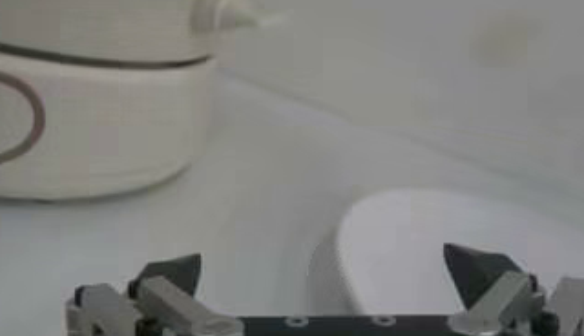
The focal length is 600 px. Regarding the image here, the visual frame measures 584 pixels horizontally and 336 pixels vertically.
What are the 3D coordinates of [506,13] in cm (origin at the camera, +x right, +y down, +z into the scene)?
(23.5, -16.9, 64.5)

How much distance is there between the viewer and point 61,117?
0.32 m

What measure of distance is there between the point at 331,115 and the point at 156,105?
367 millimetres

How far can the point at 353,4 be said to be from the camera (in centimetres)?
67.4

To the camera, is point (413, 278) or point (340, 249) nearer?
point (340, 249)

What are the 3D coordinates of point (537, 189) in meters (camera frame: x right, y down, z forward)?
(0.276, 0.023, 0.676)

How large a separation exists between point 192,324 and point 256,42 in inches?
22.84

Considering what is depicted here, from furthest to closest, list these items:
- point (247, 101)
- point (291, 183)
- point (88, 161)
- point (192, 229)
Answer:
1. point (247, 101)
2. point (291, 183)
3. point (192, 229)
4. point (88, 161)

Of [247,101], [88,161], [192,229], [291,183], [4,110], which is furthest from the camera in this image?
[247,101]

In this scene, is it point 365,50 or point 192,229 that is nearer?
point 192,229

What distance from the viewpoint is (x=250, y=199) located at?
44.1 centimetres

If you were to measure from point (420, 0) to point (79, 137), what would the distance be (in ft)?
1.48

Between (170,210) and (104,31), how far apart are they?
12.9 centimetres

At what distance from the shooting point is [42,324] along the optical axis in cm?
27.0

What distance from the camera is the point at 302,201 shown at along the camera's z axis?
1.518 feet

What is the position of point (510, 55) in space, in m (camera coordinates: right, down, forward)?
(0.243, -0.125, 0.658)

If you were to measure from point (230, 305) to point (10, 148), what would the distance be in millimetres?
141

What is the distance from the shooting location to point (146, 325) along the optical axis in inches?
6.10

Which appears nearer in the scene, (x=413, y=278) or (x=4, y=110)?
(x=4, y=110)

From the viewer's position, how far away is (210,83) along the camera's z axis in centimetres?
42.1

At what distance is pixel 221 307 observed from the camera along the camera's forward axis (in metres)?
0.32

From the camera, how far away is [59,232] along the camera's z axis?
335 millimetres

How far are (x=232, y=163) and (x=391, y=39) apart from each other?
284 millimetres
